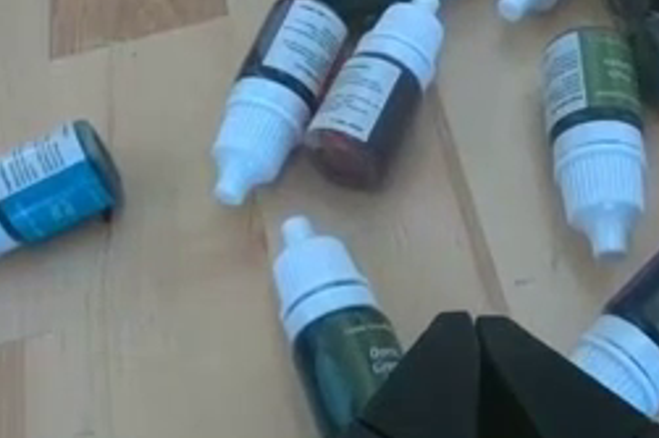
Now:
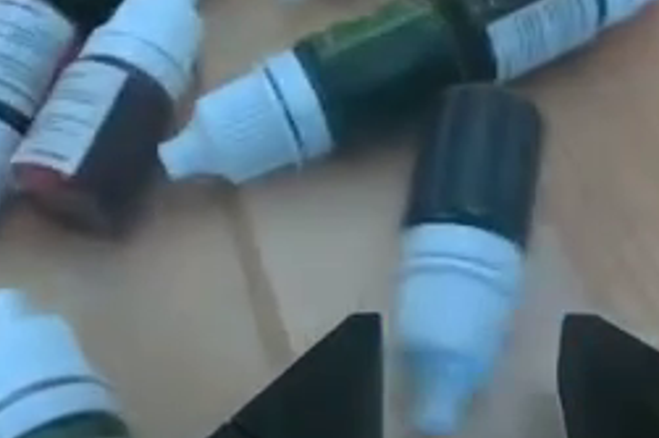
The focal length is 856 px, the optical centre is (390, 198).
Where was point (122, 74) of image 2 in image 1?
[396, 69]
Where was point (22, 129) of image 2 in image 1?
[311, 102]
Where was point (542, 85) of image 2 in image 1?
out of view
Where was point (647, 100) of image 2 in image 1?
out of view
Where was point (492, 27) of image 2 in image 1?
out of view
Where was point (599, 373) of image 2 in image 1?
on the gripper
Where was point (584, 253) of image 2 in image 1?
out of view
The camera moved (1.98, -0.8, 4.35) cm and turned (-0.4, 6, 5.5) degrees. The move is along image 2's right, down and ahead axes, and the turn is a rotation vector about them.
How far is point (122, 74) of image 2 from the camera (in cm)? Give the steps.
Same point in image 1: (396, 69)
Lens distortion: small
Without the rotation = (396, 69) rotated by (0.4, -6, -5.5) degrees = (293, 66)
Parallax in x = 293 - 122 = 171 px
Pixels from centre = 293 - 390 = -97 px
Depth = (focal length × move right - pixels from centre × move ahead) / parallax = (856 × 1.98 - (-97) × 4.35) / 171 = (1694.88 - (-421.95)) / 171 = 2116.83 / 171 = 12.4 cm
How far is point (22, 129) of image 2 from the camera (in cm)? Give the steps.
Same point in image 1: (311, 102)
Lens distortion: small
Without the rotation = (311, 102) rotated by (0.4, -6, -5.5) degrees = (210, 107)
Parallax in x = 210 - 22 = 188 px
Pixels from centre = 210 - 390 = -180 px
Depth = (focal length × move right - pixels from centre × move ahead) / parallax = (856 × 1.98 - (-180) × 4.35) / 188 = (1694.88 - (-783)) / 188 = 2477.88 / 188 = 13.2 cm
